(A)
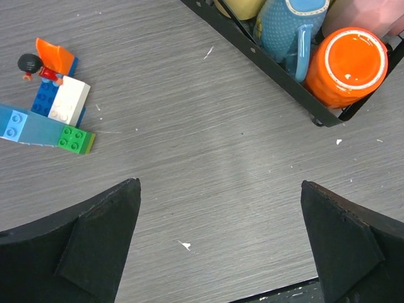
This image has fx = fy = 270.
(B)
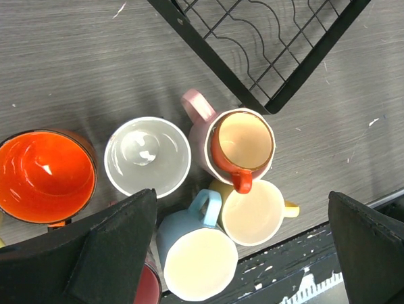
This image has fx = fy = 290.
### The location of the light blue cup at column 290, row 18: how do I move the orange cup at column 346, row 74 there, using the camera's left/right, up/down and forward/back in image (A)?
0.065 meters to the left, then 0.060 meters up, then 0.007 meters back

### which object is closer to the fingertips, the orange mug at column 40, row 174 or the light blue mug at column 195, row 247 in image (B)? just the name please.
The light blue mug

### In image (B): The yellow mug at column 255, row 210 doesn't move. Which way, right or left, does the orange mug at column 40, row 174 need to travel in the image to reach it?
Right

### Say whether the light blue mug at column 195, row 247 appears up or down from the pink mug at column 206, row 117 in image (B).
Down

